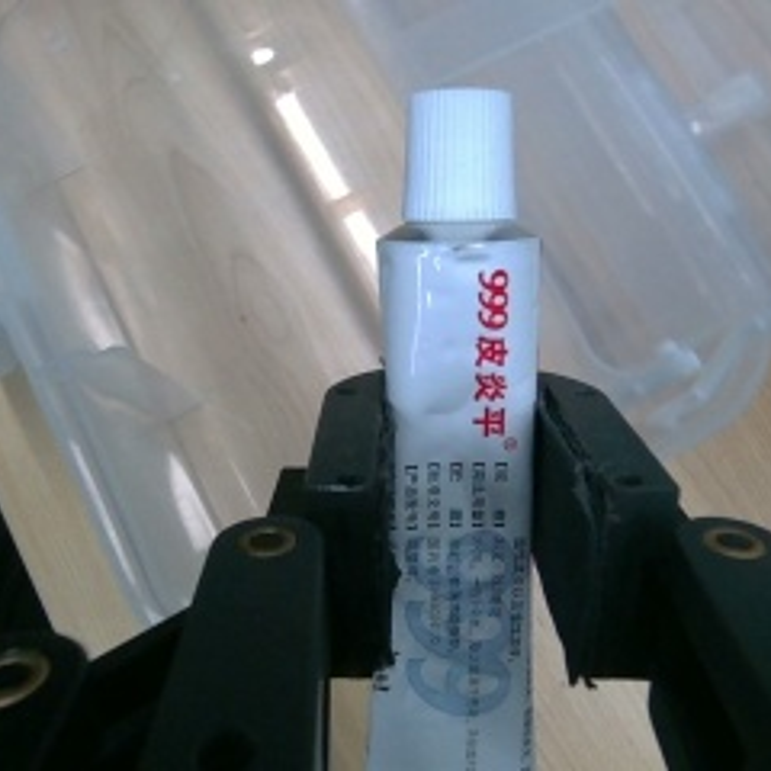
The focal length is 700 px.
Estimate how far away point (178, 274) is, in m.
0.296
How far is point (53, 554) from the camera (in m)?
0.273
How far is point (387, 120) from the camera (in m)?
0.312
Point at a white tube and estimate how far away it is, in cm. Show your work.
Position in the image: (454, 258)
Opposite edges: (397, 429), (532, 431)
Apparent size = sqrt((532 - 397)**2 + (431 - 429)**2) = 135 px
True size ~ 1.8 cm
Distance from the camera = focal length * true size / apparent size = 700 * 1.8 / 135 = 9.3 cm
